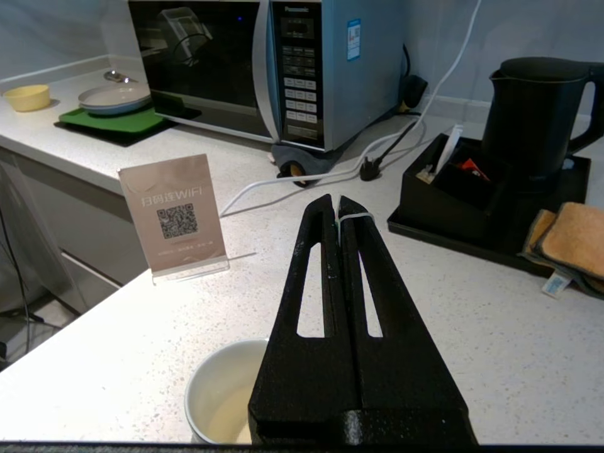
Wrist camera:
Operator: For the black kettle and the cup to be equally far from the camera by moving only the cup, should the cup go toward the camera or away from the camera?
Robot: away from the camera
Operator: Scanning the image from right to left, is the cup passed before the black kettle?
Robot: no
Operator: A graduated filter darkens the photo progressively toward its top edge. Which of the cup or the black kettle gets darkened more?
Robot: the black kettle
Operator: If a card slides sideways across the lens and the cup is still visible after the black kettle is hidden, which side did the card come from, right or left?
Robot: right
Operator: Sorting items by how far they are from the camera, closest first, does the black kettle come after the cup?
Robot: yes
